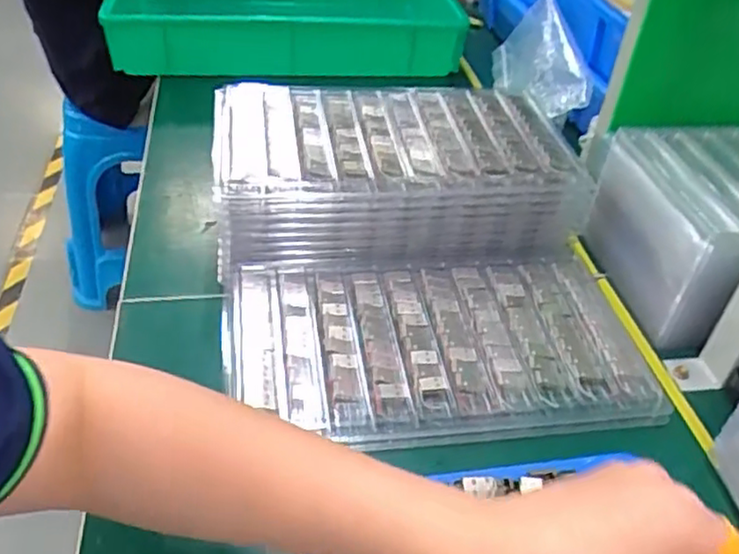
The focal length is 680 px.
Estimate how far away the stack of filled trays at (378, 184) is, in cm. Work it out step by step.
Edge pixels: (214, 182), (586, 170)
Real size ~ 32.1 cm
Size in the image = sqrt((586 - 214)**2 + (182 - 170)**2) = 372 px
Distance = focal length * real size / size in the image = 680 * 32.1 / 372 = 58.7 cm
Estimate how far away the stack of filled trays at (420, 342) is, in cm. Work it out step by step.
Edge pixels: (222, 359), (639, 351)
Real size ~ 30.6 cm
Size in the image = sqrt((639 - 222)**2 + (359 - 351)**2) = 417 px
Distance = focal length * real size / size in the image = 680 * 30.6 / 417 = 49.9 cm
